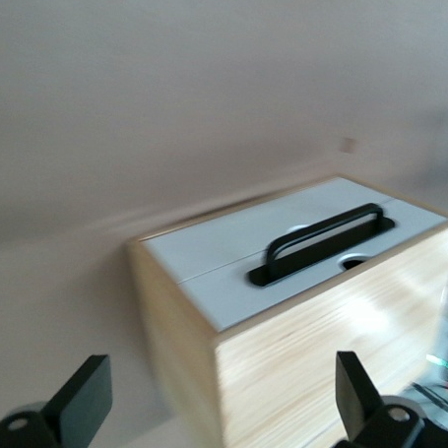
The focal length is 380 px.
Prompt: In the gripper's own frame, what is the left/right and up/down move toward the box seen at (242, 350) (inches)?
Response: 0.2 inches to the right and 2.1 inches down

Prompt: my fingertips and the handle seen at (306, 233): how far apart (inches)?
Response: roughly 8.7 inches

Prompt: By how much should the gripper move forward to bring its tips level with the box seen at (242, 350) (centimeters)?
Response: roughly 13.0 centimeters

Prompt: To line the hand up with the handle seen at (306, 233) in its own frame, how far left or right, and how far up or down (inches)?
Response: 2.6 inches to the right and 1.1 inches up

